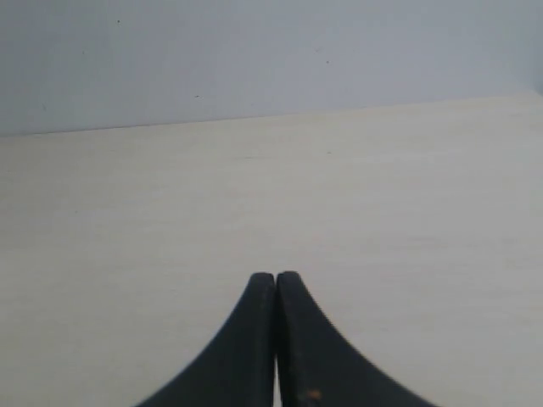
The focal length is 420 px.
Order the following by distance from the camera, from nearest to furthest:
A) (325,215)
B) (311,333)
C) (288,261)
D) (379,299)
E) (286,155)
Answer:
(311,333) < (379,299) < (288,261) < (325,215) < (286,155)

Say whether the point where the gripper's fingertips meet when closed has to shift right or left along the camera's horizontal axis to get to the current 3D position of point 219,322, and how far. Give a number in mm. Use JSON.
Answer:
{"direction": "left", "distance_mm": 43}

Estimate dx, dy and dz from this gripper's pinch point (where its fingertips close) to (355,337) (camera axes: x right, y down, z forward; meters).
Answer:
(0.062, 0.080, 0.198)

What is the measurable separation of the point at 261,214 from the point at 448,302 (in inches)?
7.94

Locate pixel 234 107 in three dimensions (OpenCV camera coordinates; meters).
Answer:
(-0.058, -0.131, 0.679)

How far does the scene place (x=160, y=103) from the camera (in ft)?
2.218

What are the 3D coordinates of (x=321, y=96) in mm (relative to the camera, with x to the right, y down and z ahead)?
(81, -146, 668)

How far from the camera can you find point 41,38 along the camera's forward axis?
62.2 centimetres

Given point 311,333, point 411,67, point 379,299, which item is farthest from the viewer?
point 411,67

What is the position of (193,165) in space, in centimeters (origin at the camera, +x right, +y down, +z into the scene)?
(-10.1, -2.9, 55.3)

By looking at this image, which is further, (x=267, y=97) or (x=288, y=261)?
(x=267, y=97)

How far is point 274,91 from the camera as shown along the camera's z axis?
2.179 ft

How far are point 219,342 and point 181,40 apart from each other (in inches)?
23.94

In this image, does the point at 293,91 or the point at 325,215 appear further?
the point at 293,91

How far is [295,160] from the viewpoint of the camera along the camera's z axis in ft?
1.805

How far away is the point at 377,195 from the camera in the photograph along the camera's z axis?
0.473m

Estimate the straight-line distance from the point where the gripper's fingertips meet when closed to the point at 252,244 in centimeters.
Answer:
29.6

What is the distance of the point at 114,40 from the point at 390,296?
52.7 cm

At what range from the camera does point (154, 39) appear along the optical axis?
622mm

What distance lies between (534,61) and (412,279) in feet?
1.554

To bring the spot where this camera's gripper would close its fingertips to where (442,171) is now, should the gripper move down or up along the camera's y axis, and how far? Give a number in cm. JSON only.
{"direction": "up", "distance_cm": 5.3}

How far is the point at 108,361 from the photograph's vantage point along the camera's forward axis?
1.032 feet

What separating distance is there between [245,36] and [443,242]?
15.93 inches

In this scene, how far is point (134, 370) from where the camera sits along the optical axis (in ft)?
1.009

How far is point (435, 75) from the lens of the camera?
2.134 ft

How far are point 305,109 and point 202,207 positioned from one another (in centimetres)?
28.9

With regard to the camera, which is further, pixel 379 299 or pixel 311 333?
pixel 379 299
